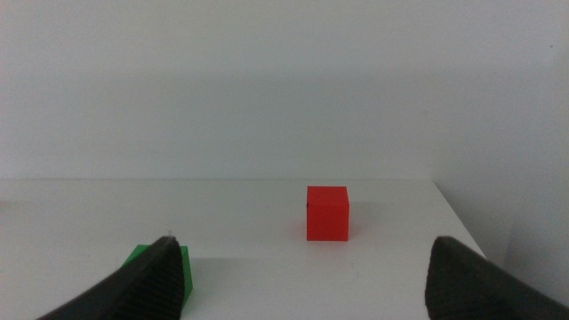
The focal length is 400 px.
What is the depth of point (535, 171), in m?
0.619
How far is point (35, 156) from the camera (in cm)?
67.5
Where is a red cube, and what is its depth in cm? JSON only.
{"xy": [327, 213], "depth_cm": 46.7}
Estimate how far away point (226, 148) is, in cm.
65.5
